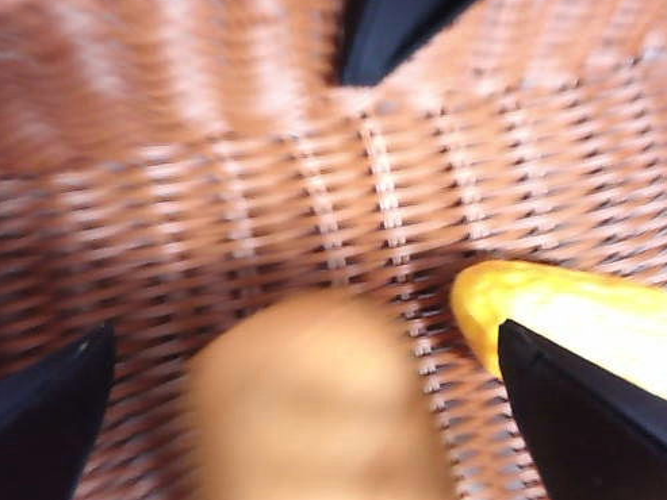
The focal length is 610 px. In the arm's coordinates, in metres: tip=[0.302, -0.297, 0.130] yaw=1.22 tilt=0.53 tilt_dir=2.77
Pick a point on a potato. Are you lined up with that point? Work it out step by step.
Potato: at (319, 435)
Going straight down, the gripper lands at: (308, 341)
Gap right in the image ≈ 0.003 m
Gap up in the image ≈ -0.020 m
Image right, in the arm's axes = (cos(yaw), sin(yaw)) = (cos(1.22), sin(1.22)) = (0.344, 0.939)
Image up, in the arm's axes = (-sin(yaw), cos(yaw)) = (-0.939, 0.344)
Move = gap right * image right + gap up * image up = 0.003 * (0.344, 0.939) + (-0.020) * (-0.939, 0.344) = (0.020, -0.004) m
Target = tip + move = (0.302, -0.297) + (0.020, -0.004) = (0.322, -0.301) m
Length of the move = sqrt(0.020^2 + (-0.004)^2) = 0.02040 m
Lined up (within 0.02 m)? 0.02040 >= 0.02, so no
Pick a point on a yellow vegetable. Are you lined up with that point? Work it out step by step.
Yellow vegetable: at (597, 326)
Going straight down, the gripper lands at: (308, 341)
Gap right in the image ≈ 0.077 m
Gap up in the image ≈ 0.004 m
Image right, in the arm's axes = (cos(yaw), sin(yaw)) = (cos(1.22), sin(1.22)) = (0.344, 0.939)
Image up, in the arm's axes = (-sin(yaw), cos(yaw)) = (-0.939, 0.344)
Move = gap right * image right + gap up * image up = 0.077 * (0.344, 0.939) + 0.004 * (-0.939, 0.344) = (0.023, 0.074) m
Target = tip + move = (0.302, -0.297) + (0.023, 0.074) = (0.325, -0.223) m
Length of the move = sqrt(0.023^2 + 0.074^2) = 0.077 m
Lined up (within 0.02 m)? 0.077 >= 0.02, so no
